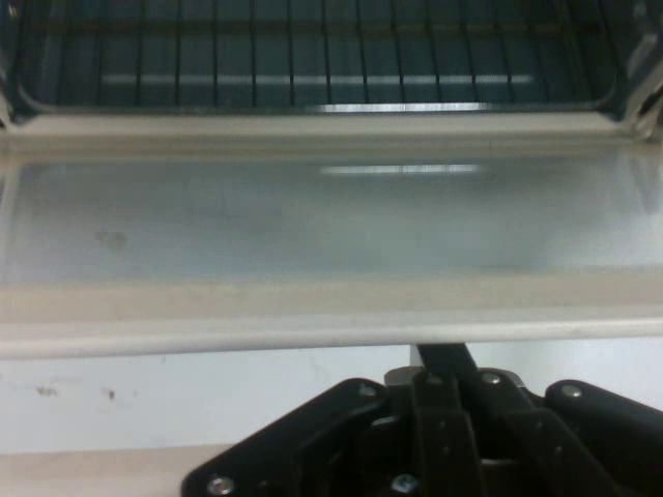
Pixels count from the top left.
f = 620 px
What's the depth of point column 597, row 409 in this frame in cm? 12.6 cm
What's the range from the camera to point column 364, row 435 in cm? 12.6 cm
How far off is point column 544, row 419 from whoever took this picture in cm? 11.4 cm
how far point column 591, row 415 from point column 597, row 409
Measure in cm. 0.2 cm
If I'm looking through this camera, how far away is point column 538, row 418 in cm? 11.4 cm
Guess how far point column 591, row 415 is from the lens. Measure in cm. 12.7 cm
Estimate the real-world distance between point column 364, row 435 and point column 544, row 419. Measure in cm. 3.5 cm
